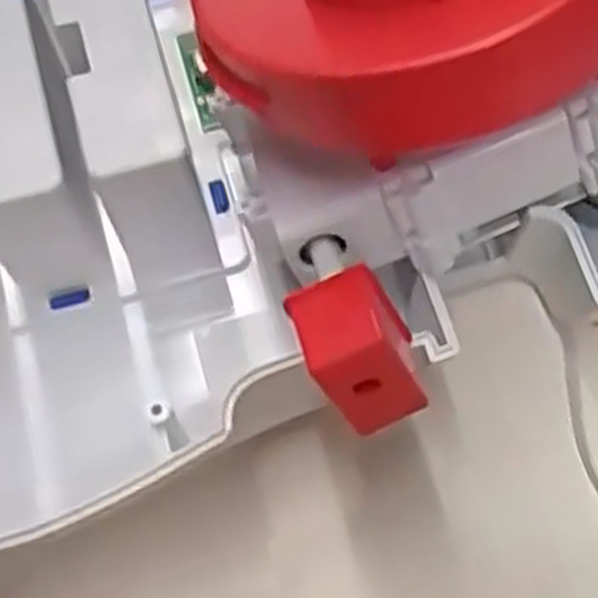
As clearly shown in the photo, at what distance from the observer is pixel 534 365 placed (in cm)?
25.0

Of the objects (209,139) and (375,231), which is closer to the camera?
(375,231)

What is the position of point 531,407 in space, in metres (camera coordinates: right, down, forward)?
(0.059, 0.028, 0.253)

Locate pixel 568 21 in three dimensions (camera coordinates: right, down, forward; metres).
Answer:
(0.043, -0.044, 0.154)

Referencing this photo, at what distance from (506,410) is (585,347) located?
0.112 ft

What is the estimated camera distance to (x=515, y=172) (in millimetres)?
193

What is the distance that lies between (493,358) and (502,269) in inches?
0.98

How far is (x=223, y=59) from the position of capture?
0.177 meters

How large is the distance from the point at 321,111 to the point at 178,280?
0.276ft

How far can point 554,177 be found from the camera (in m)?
0.195

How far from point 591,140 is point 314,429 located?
0.303 ft

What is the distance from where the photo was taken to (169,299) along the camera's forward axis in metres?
0.243

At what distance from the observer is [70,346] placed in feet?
0.800

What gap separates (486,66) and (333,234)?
0.161 feet

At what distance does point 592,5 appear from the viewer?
0.504 feet

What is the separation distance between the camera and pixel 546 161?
19.2 centimetres

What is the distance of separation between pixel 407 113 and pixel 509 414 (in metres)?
0.114

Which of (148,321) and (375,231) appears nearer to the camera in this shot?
(375,231)

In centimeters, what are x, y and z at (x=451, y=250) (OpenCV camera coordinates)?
(3.0, -1.0, 19.8)

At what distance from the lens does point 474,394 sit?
0.252 metres
